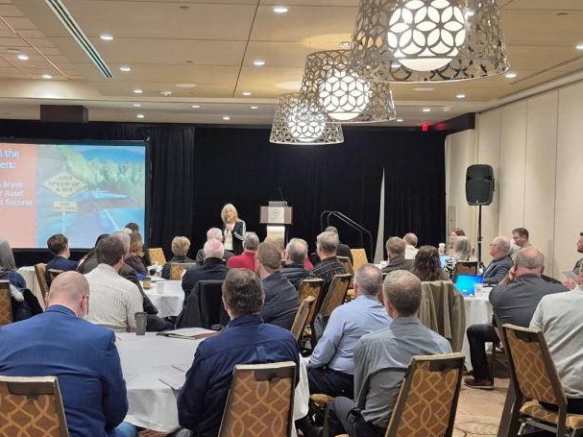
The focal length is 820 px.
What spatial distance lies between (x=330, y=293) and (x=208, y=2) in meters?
2.78

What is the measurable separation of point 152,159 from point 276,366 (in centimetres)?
1423

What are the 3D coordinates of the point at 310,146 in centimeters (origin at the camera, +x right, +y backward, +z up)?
(41, -1778, 155)

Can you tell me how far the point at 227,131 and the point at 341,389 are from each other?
13234mm

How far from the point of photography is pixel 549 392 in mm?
4320

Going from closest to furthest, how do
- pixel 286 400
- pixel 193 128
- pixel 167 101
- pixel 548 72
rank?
pixel 286 400 < pixel 548 72 < pixel 167 101 < pixel 193 128

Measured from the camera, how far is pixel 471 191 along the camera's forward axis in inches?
537

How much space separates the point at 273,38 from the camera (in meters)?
8.69

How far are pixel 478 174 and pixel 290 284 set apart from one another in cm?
849

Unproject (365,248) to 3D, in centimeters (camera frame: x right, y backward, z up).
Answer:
(161, -1800, -65)

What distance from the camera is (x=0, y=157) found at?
1458 cm

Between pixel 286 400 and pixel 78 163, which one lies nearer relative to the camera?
pixel 286 400

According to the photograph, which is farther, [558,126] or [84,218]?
[84,218]

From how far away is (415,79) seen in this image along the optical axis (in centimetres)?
551

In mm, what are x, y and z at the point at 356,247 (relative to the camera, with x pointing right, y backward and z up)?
(1407, -17822, -622)

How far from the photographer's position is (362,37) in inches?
195

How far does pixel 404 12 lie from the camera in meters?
4.72

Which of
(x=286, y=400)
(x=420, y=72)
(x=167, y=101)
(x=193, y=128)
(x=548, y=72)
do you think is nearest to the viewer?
(x=286, y=400)

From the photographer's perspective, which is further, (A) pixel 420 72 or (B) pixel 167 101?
(B) pixel 167 101

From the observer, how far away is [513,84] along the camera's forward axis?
462 inches

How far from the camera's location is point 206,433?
338cm

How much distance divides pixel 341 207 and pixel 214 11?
10.7m

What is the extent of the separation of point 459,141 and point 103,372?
45.0 feet
